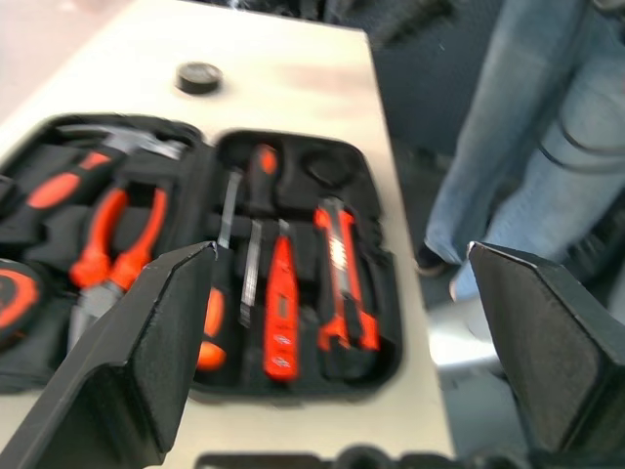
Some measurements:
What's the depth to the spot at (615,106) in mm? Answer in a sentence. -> The camera's distance to the spot at (615,106) comes out to 634 mm.
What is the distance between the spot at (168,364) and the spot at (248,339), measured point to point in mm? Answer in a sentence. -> The spot at (248,339) lies at a distance from the spot at (168,364) of about 168 mm.
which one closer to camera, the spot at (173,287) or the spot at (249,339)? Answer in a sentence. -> Of the spot at (173,287) and the spot at (249,339), the one in front from the camera's view is the spot at (173,287).
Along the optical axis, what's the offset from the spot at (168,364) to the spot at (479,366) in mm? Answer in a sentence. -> Measured from the camera, the spot at (479,366) sits behind the spot at (168,364) by 371 mm.
